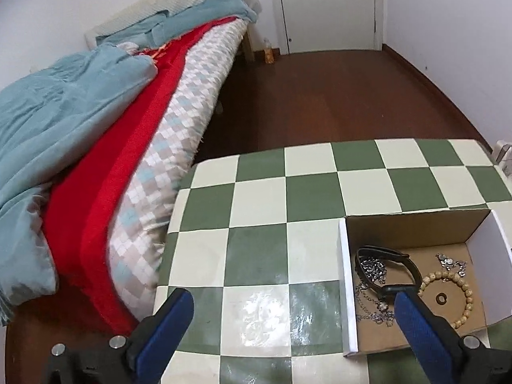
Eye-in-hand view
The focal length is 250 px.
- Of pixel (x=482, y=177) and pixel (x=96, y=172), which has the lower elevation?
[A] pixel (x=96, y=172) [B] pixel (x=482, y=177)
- B
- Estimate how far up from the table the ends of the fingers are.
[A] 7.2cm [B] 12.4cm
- B
